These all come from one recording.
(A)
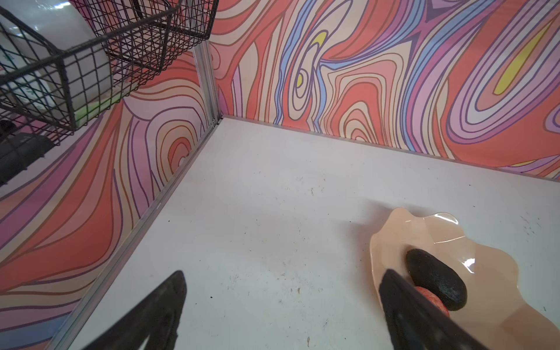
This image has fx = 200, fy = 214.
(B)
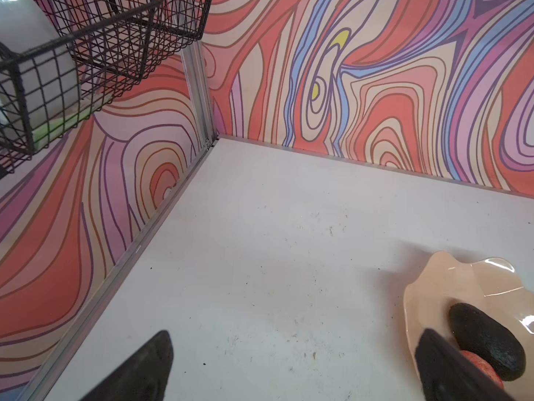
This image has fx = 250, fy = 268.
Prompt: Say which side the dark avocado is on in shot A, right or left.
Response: right

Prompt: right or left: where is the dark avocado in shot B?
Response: right

